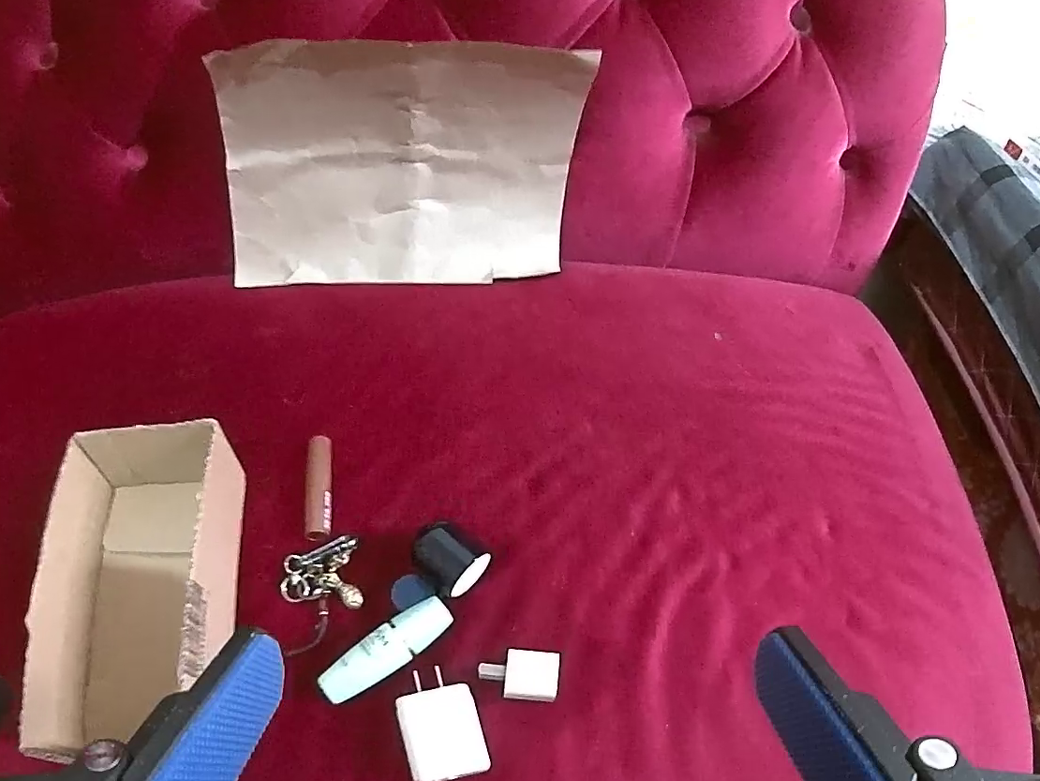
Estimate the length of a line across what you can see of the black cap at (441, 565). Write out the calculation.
Physical size ≈ 3.7 cm
Opposite edges: (427, 584), (465, 536)
Apparent size = √((465 − 427)² + (584 − 536)²) = 61 px
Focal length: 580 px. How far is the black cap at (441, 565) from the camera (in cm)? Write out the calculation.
Distance = focal length × physical size ÷ apparent size = 580 × 3.7 ÷ 61 = 35.2 cm
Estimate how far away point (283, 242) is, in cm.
46.5
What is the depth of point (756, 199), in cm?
49.5
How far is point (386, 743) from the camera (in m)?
0.297
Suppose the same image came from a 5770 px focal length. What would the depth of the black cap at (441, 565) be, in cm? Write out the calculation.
Distance = focal length × physical size ÷ apparent size = 5770 × 3.7 ÷ 61 = 350.0 cm
